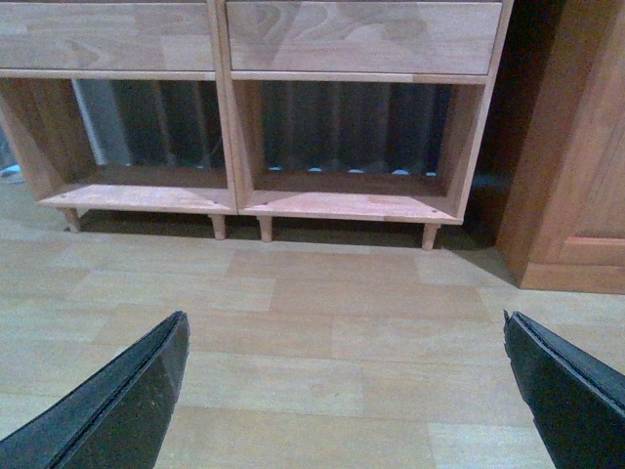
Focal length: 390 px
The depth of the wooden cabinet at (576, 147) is 0.768 metres.
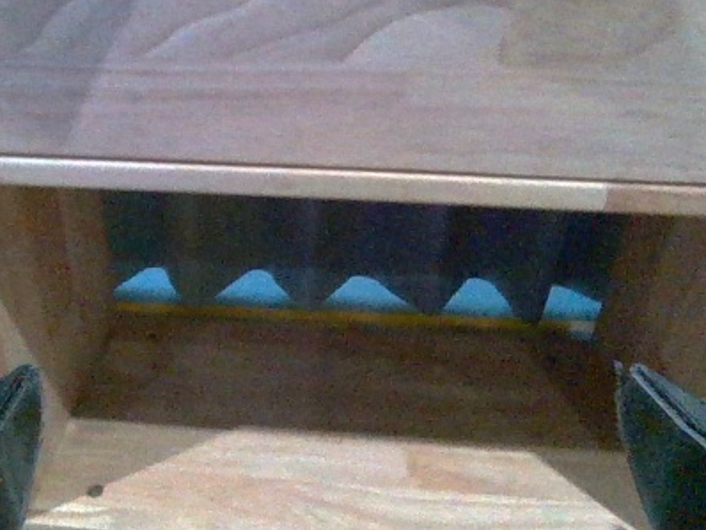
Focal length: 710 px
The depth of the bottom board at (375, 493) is 0.648 metres.
